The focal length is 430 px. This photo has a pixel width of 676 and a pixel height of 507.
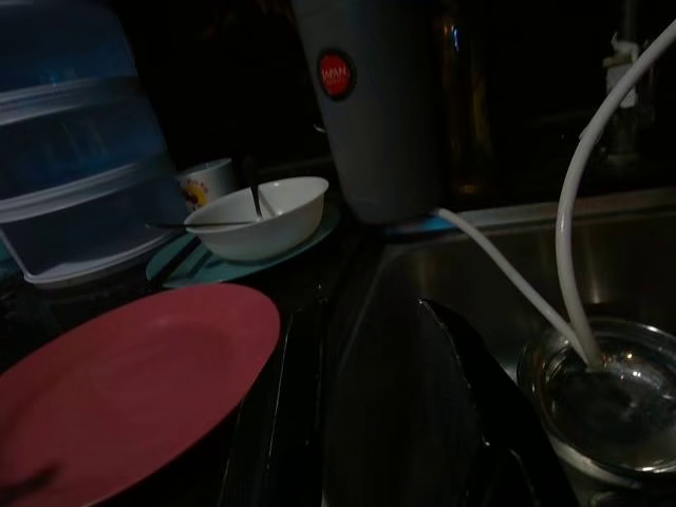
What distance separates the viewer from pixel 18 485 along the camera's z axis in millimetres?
222

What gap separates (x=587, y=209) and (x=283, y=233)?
31.2 cm

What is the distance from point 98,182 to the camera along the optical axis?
19.79 inches

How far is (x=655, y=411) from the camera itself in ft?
1.30

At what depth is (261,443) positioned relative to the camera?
0.207ft

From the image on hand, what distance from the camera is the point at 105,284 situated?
0.50 meters

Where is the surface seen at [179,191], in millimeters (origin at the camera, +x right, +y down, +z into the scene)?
(-229, -81, 614)

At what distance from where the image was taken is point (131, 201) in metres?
0.55

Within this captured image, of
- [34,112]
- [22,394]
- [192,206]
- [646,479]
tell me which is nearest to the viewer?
[22,394]

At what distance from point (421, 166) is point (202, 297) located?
0.835ft

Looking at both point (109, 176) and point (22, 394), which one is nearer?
point (22, 394)

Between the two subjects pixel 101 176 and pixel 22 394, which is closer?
pixel 22 394

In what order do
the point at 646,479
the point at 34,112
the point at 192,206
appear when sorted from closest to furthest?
the point at 646,479, the point at 34,112, the point at 192,206

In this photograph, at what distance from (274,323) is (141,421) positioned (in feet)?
0.32

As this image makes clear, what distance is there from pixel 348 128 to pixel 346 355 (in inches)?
8.99

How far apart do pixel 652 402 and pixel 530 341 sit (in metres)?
0.12

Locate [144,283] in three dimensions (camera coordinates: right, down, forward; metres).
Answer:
(-0.216, 0.039, 0.474)

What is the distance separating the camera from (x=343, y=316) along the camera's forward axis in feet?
1.17

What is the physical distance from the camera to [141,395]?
28.0 cm

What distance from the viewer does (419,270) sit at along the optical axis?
0.46m

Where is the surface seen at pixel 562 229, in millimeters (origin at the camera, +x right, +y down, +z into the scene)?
(171, -14, 326)

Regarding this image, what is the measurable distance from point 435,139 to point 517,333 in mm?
237
